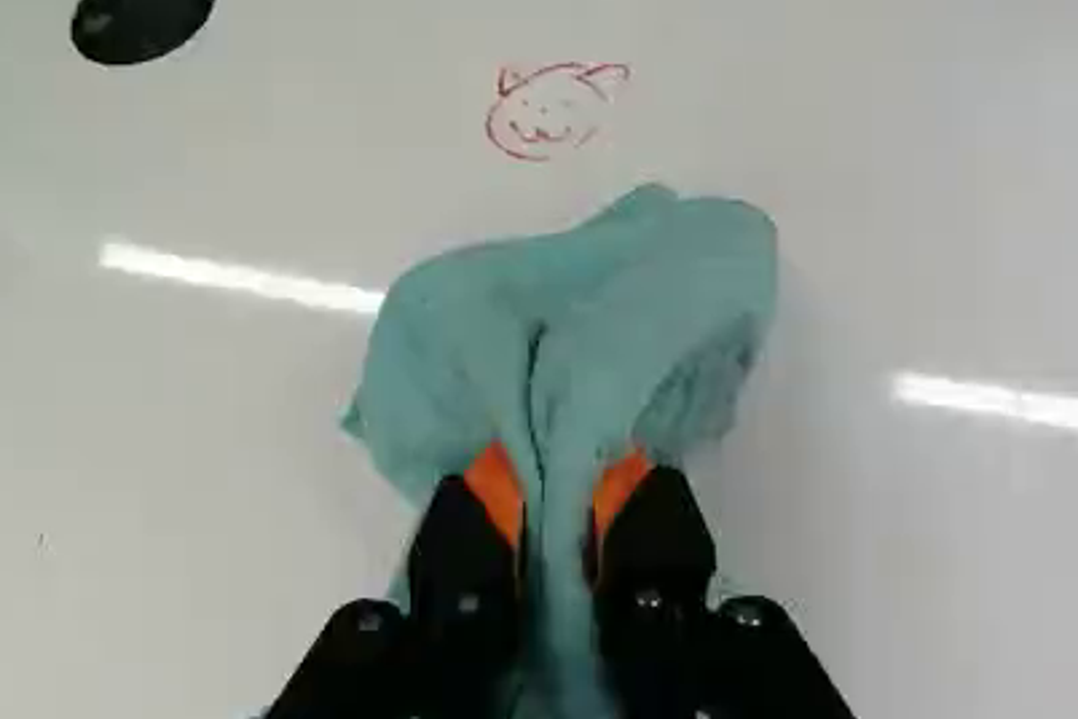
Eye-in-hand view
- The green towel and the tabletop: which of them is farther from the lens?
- The tabletop
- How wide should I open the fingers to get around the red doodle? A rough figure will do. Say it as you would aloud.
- Six centimetres
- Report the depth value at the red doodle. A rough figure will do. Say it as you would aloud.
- Thirty-three centimetres
